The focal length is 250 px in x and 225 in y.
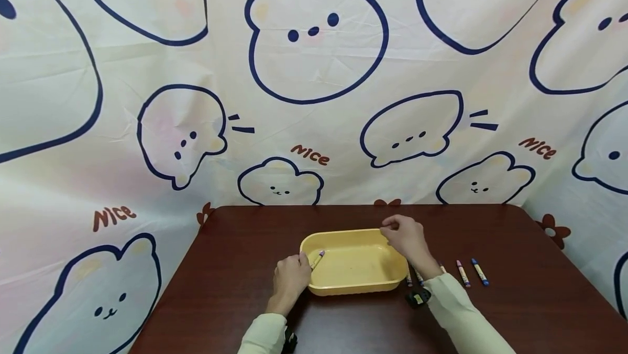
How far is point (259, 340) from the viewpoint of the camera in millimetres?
407

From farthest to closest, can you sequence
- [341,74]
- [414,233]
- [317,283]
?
[317,283] → [341,74] → [414,233]

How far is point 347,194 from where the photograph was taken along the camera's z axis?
790 mm

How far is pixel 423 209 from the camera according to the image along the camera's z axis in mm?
798

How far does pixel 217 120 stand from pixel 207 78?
11.1cm

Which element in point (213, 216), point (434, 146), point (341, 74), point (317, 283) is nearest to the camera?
point (341, 74)

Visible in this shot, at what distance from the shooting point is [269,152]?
67.4cm

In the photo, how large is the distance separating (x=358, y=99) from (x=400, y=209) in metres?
0.436

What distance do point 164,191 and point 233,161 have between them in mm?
202

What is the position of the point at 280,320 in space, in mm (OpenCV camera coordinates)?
(-59, 276, 431)

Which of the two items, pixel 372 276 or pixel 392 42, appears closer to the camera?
pixel 392 42

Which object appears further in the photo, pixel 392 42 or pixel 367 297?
pixel 367 297

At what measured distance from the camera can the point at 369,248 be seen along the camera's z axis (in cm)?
63.7

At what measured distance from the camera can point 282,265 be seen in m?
0.532

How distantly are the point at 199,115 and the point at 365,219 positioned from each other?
22.23 inches

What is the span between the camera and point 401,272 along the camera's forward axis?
609mm

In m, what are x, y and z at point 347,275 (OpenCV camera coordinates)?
(0.082, 0.264, 0.597)

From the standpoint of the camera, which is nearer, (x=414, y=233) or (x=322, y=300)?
(x=414, y=233)

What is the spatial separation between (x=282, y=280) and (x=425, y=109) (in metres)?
0.549

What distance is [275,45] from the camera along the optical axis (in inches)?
19.96

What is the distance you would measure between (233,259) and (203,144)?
0.346 meters

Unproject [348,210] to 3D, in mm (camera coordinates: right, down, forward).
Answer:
(113, 123, 809)

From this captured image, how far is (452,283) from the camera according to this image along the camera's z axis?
1.267 ft
